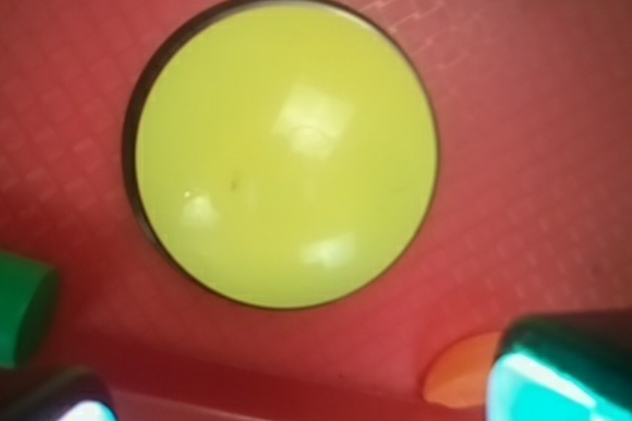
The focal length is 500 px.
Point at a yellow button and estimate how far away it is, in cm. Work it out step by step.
Position in the image: (284, 150)
Edges: (171, 260), (391, 40)
Size in the image = sqrt((391 - 171)**2 + (260 - 40)**2) = 311 px
Real size ~ 7.3 cm
Depth = focal length * real size / size in the image = 500 * 7.3 / 311 = 11.7 cm
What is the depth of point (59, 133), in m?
0.14
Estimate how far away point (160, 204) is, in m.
0.11
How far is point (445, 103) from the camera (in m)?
0.15
